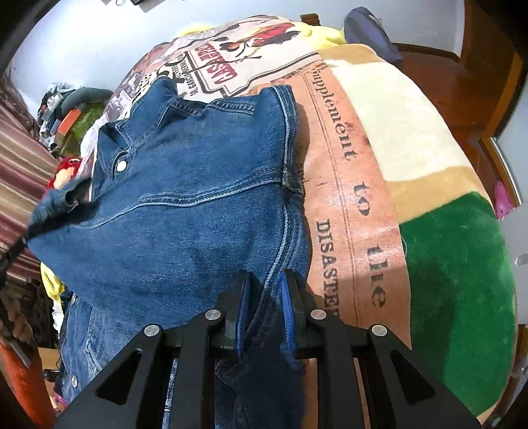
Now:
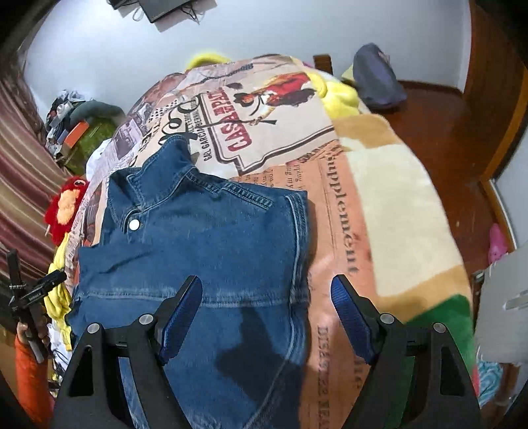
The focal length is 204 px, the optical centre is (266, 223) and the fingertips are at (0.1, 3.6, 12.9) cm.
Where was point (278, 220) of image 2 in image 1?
[263, 115]
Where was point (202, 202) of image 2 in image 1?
[187, 124]
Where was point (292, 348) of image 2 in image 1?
[286, 245]
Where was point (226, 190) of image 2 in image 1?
[210, 106]
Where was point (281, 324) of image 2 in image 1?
[273, 211]
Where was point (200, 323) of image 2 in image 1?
[179, 227]
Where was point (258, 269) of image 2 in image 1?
[245, 159]
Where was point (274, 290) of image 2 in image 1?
[262, 169]
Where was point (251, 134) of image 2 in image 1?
[236, 69]
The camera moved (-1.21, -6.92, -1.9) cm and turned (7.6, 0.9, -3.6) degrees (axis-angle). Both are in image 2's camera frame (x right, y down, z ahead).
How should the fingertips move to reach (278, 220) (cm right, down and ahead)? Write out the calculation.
Same point in image 1: (263, 115)
Lens distortion: too large to triangulate
Depth: about 17.5 cm
Right of the camera = (x - centre x) * depth / focal length = (278 - 266) * 17.5 / 204 = 1.0 cm
Down from the camera = (y - centre y) * depth / focal length = (220 - 223) * 17.5 / 204 = -0.3 cm
Offset = (right, down, depth) - fingertips = (1.0, -0.3, 17.5) - (0.1, 3.6, 12.9) = (0.9, -3.9, 4.6) cm
Between the fingers? no
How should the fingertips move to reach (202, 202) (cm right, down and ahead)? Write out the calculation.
Same point in image 1: (187, 124)
Lens distortion: too large to triangulate
Depth: about 24.4 cm
Right of the camera: about -8.0 cm
Down from the camera: about -2.6 cm
Offset = (right, down, depth) - fingertips = (-8.0, -2.6, 24.4) - (0.1, 3.6, 12.9) = (-8.1, -6.2, 11.5) cm
Between the fingers? no
